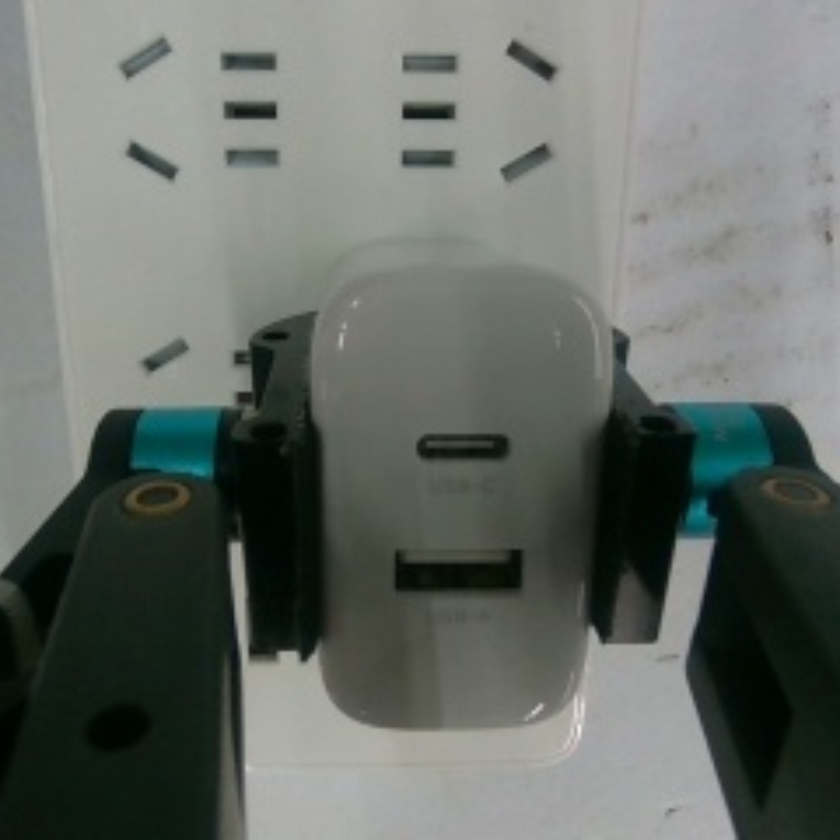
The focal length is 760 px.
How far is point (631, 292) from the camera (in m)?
0.144
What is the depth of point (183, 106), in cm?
10.7
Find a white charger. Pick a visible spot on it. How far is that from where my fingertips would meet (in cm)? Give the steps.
Where the fingertips would meet: at (430, 463), depth: about 11.2 cm
White charger: at (460, 358), depth: about 8.0 cm
Ahead = object depth - fingertip depth = 8.0 - 11.2 = -3.2 cm
Right of the fingertips: about 0.1 cm
Down from the fingertips: about -1.3 cm
Distance = sqrt(ahead^2 + right^2 + down^2) = sqrt((-3.2)^2 + 0.1^2 + (-1.3)^2) = 3.5 cm
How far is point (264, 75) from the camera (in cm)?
10.6
